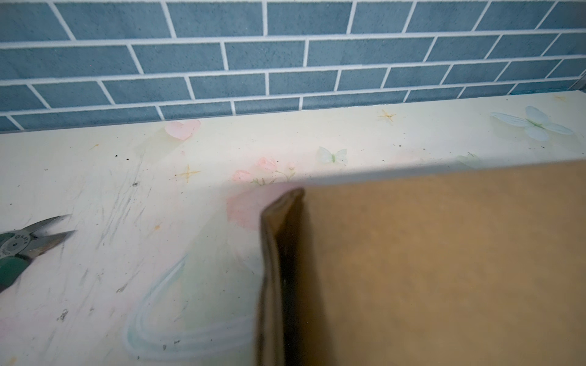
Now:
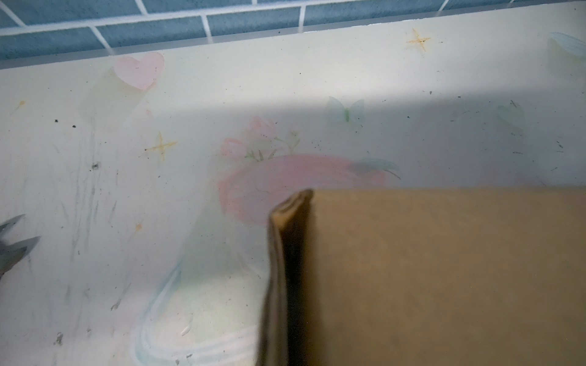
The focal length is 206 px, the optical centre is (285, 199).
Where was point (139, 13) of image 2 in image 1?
[190, 98]
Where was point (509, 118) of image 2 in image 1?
[468, 163]
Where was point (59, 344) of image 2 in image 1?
[62, 320]
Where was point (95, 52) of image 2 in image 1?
[154, 121]
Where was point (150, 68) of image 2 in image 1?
[190, 127]
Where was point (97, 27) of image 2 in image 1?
[160, 106]
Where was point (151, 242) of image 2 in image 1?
[164, 239]
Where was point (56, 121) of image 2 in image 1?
[116, 155]
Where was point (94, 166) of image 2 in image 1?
[134, 184]
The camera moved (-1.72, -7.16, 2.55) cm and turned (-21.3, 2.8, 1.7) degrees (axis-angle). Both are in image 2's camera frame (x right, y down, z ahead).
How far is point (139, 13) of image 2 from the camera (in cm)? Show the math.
Match in image 1: (190, 98)
Lens distortion: small, but non-square pixels can throw off triangulation
Depth by eye: about 23.5 cm
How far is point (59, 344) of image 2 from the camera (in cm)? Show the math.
Match in image 1: (62, 320)
Lens distortion: small, but non-square pixels can throw off triangulation
Depth by eye: about 15.8 cm
